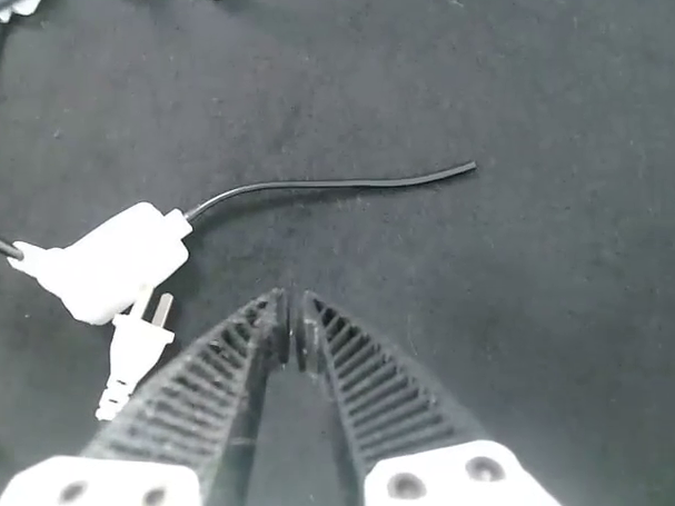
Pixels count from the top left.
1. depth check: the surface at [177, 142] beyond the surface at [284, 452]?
yep
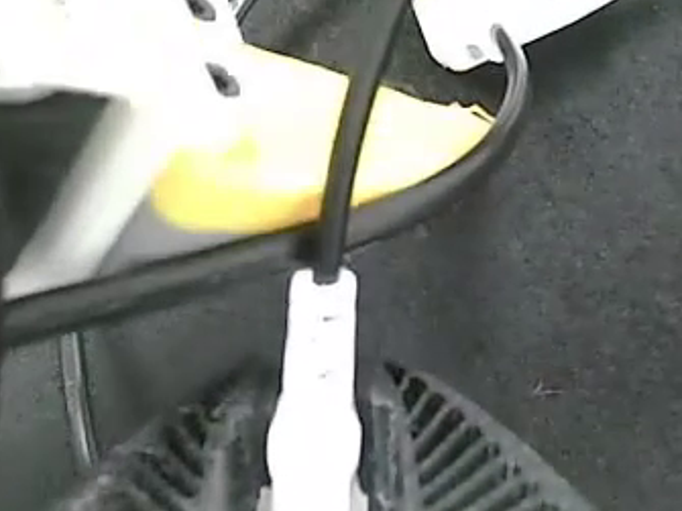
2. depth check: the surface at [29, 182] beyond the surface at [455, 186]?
nope
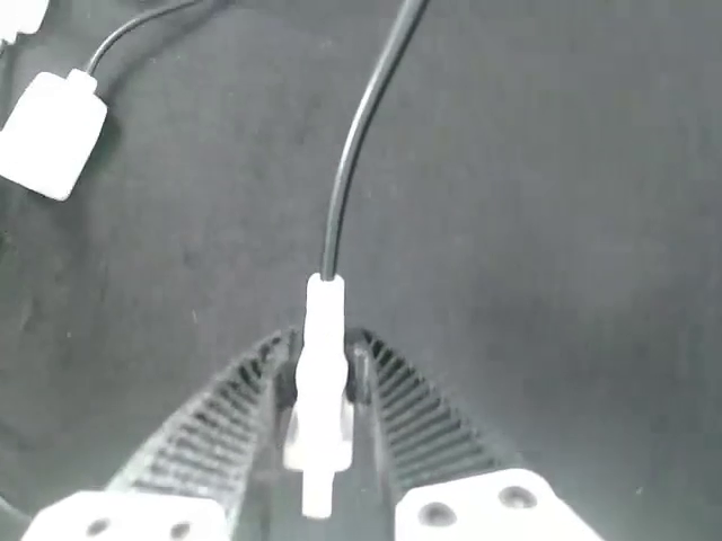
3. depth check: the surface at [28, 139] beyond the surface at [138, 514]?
yep
